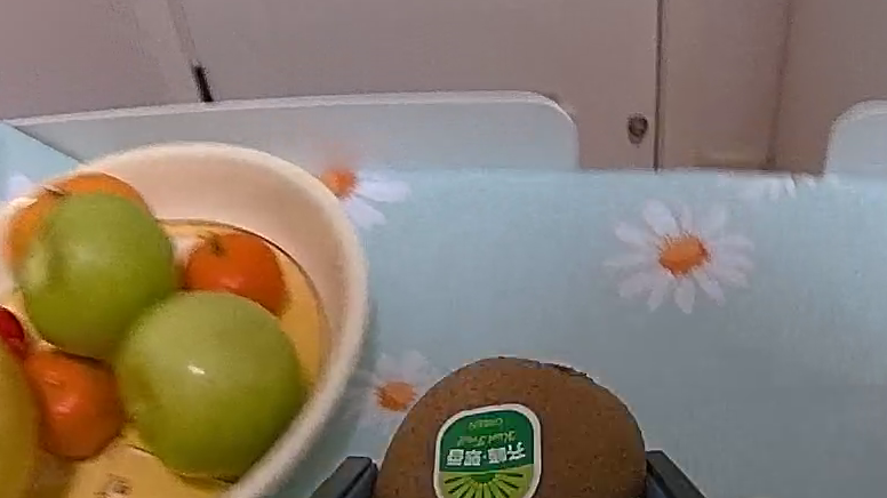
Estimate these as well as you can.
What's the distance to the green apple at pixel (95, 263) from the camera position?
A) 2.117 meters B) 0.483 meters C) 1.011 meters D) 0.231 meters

D)

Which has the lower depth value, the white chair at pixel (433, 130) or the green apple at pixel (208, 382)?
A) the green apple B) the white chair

A)

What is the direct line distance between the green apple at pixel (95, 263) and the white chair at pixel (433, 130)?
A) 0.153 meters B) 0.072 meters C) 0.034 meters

A)

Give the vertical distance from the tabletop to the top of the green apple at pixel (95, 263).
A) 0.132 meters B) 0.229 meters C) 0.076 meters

C)

